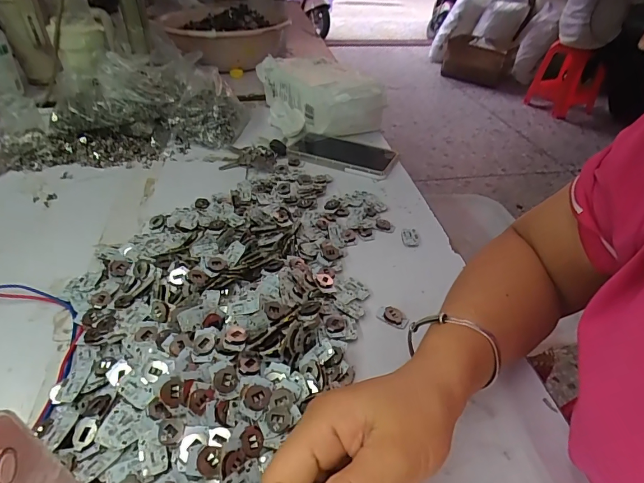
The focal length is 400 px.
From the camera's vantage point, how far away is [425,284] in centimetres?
42.3

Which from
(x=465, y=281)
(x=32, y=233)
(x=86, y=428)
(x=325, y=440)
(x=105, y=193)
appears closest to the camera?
(x=325, y=440)

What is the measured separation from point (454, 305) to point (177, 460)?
0.243 meters

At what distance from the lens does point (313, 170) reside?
594 mm

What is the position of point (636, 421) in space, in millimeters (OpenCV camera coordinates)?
(162, 93, 204)

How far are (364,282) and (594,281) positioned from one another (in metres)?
0.203

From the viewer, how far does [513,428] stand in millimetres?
307

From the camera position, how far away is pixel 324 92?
0.639m

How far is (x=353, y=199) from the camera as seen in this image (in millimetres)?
531

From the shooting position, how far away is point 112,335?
347 mm

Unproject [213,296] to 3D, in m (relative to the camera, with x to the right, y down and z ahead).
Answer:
(-0.103, 0.052, 0.377)

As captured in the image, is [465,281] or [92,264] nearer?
[465,281]

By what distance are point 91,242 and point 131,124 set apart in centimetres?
27.4

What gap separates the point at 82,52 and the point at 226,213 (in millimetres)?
525

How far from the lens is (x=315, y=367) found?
31.8 cm

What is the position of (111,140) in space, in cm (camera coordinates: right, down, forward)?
(-34.4, -16.4, 64.9)

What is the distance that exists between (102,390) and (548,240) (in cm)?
38.9

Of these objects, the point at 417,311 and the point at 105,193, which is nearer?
the point at 417,311

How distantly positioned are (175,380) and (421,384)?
179 mm

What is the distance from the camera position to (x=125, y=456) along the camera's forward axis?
0.907 ft

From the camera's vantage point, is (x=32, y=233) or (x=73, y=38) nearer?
(x=32, y=233)

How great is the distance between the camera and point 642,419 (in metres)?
0.201

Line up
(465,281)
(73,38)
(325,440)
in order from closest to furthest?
1. (325,440)
2. (465,281)
3. (73,38)
